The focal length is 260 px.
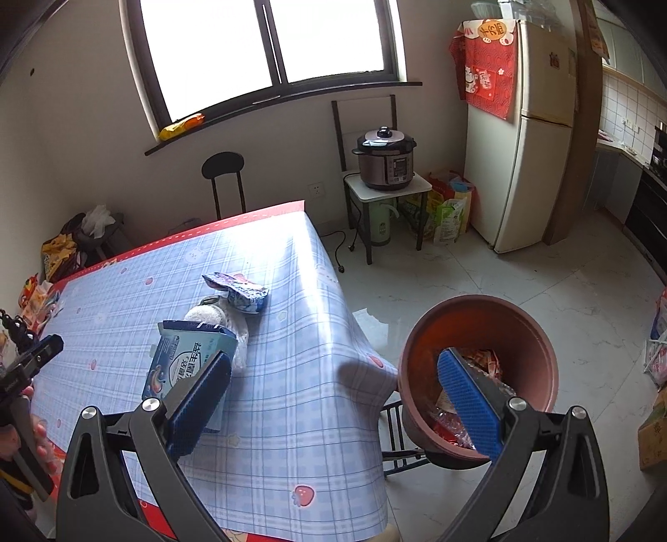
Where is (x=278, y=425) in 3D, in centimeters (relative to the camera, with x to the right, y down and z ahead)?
(-6.2, 17.1, 25.8)

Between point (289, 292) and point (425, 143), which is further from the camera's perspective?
point (425, 143)

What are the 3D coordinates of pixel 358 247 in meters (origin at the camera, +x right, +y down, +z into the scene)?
(0.166, -0.191, 1.589)

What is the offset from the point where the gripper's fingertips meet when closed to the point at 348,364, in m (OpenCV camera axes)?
(0.017, 0.063, 0.152)

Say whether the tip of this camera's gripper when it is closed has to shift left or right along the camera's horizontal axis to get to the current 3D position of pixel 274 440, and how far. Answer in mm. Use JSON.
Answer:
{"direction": "left", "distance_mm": 67}

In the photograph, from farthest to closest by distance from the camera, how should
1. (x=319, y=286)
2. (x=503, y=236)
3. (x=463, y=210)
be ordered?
1. (x=463, y=210)
2. (x=503, y=236)
3. (x=319, y=286)

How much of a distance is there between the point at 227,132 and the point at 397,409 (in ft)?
4.92

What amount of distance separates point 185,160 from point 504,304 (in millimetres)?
1507

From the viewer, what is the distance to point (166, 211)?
129.4 cm

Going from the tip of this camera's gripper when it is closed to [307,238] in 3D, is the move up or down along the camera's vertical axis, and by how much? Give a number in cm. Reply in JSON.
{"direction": "up", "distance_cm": 11.3}

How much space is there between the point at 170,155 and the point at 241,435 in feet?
4.65

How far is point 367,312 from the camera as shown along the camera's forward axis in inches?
49.22

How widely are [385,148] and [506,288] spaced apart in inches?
38.65

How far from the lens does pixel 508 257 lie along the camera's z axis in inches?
52.33

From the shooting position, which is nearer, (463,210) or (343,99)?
(343,99)

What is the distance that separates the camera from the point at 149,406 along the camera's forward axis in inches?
2.40

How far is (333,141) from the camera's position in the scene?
1.30m

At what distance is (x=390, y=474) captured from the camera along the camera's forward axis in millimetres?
688

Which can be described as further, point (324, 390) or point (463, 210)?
point (463, 210)

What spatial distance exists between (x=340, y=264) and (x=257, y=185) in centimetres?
67.9

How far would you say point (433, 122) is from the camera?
129.1cm

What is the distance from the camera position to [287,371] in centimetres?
30.1

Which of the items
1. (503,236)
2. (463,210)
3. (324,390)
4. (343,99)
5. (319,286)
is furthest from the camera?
(463,210)

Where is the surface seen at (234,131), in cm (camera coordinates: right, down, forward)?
(-51.4, -76.7, 112.1)

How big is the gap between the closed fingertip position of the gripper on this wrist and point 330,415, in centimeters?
14.7

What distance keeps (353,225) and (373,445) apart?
1.53m

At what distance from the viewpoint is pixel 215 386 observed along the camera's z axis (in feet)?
0.30
